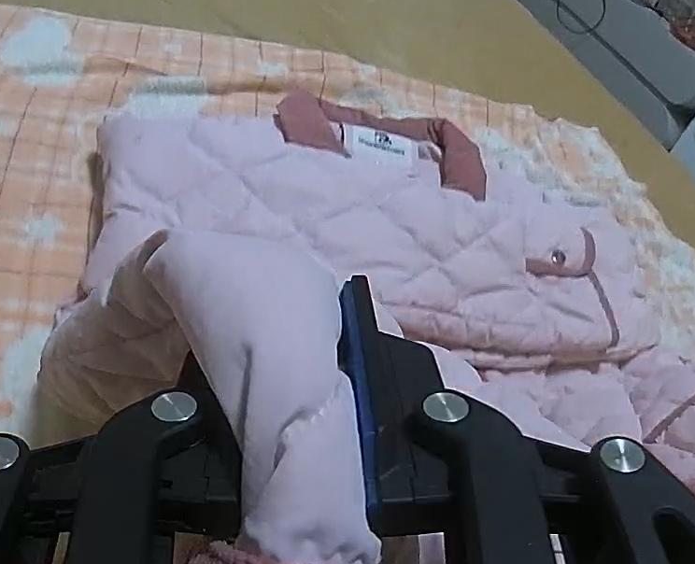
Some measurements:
### Measure the surface at (355, 407) to the surface at (531, 79), straight line. Tell me briefly.
About 104 cm.

### Measure the surface at (247, 561) to the surface at (274, 54), straight line. Tell me briefly.
About 71 cm.

### Measure the surface at (298, 218) to the surface at (369, 149), straight line. Tell me briefly.
About 22 cm.

